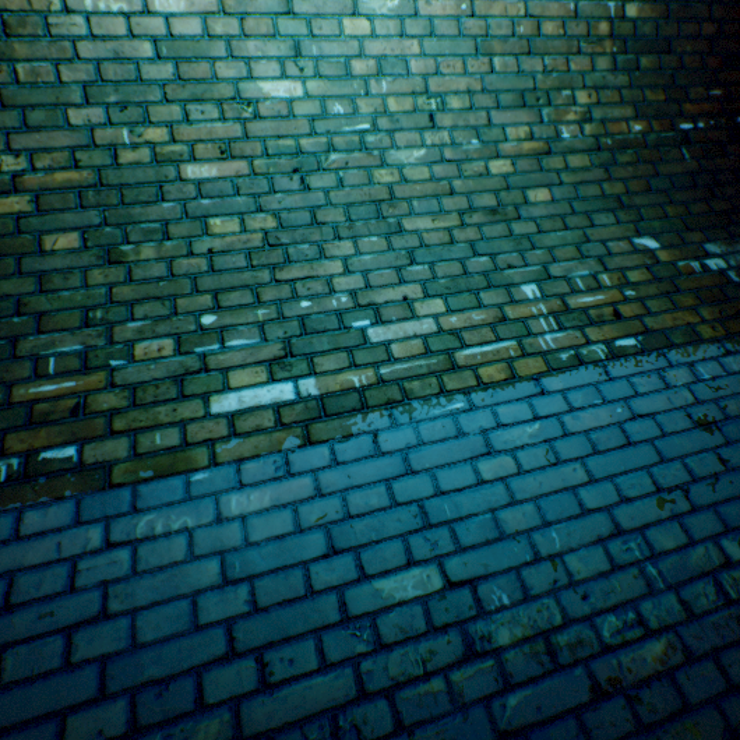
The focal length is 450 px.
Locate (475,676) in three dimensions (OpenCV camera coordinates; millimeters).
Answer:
(289, 837, 1191)

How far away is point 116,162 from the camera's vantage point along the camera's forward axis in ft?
6.48

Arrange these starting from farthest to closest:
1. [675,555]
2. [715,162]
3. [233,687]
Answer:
[715,162] > [675,555] > [233,687]

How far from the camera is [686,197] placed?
8.00 feet

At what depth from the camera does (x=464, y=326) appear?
1.88 meters

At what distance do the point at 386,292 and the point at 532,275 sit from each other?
0.71m

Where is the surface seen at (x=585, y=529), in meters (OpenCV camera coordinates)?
(0.72, 0.53, 1.44)

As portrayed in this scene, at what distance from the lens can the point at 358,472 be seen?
4.92 feet

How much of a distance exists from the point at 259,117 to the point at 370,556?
1961mm

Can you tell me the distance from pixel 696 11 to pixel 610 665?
138 inches

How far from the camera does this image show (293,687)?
1159 millimetres

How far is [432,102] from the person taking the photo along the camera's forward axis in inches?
90.2

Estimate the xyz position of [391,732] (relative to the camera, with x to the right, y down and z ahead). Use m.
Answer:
(0.06, 0.92, 1.11)

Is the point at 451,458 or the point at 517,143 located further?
the point at 517,143

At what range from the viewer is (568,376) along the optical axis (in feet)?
5.86

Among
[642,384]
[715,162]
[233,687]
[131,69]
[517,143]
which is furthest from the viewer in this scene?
[715,162]

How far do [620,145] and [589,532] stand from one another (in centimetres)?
218

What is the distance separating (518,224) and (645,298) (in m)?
0.70

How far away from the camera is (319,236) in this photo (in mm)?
2026

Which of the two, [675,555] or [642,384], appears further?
[642,384]

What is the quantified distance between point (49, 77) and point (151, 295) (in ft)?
3.45

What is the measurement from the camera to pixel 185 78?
2.06m

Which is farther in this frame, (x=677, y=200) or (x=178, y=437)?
(x=677, y=200)
